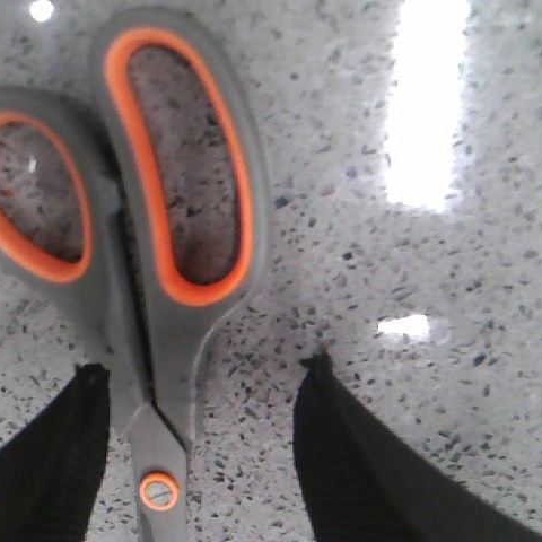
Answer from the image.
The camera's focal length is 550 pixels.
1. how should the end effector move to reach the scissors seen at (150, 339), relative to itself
Approximately 1.3 centimetres left, 0.1 centimetres up and 2.6 centimetres forward.
